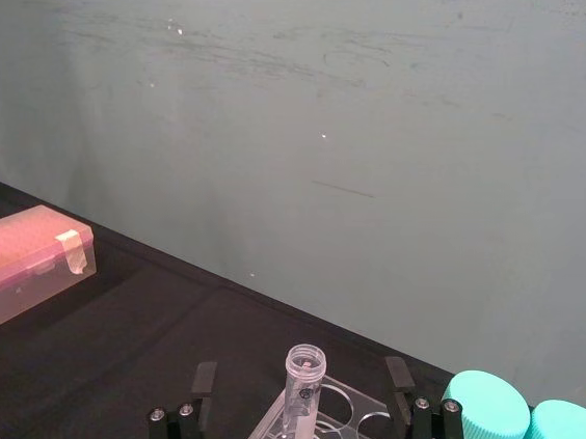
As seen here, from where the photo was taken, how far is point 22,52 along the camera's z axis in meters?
0.986

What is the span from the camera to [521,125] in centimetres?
56.9

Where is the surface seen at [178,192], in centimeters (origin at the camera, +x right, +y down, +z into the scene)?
(-26.1, -6.1, 92.7)

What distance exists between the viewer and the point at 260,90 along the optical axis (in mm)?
732

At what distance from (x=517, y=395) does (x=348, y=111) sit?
1.821ft

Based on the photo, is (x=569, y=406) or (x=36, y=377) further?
(x=36, y=377)

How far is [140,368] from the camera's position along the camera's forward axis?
1.048 ft

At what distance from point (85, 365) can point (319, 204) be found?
1.705ft

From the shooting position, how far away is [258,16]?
0.681 meters

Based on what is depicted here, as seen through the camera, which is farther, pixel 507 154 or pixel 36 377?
pixel 507 154

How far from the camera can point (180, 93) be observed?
814 mm

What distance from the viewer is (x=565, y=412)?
174 millimetres

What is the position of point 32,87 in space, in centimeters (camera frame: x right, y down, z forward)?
(-65.9, -33.5, 102.0)

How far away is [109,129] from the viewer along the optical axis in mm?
947

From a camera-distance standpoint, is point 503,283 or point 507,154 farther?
point 503,283

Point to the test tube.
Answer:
(304, 377)

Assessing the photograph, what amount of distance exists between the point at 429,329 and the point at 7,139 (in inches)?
48.93

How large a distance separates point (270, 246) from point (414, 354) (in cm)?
36.1
